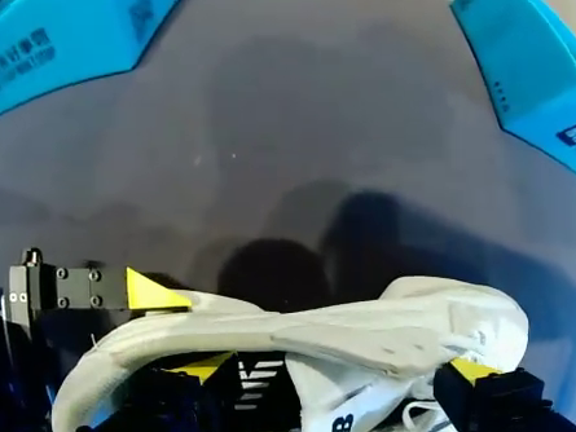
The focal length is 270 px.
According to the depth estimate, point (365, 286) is 7.2 inches from the camera.
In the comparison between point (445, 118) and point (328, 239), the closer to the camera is point (328, 239).
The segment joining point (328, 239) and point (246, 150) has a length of 3.4 inches.
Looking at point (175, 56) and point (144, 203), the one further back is point (175, 56).
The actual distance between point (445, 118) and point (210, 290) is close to 10.5 inches.
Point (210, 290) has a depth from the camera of 6.6 inches.
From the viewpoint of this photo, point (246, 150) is 7.7 inches away.
